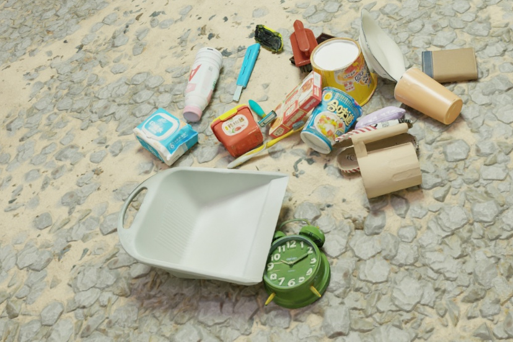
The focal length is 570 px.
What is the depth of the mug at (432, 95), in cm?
113.9
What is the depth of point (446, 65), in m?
1.201
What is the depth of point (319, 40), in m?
1.347
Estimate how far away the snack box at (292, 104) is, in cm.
118.0
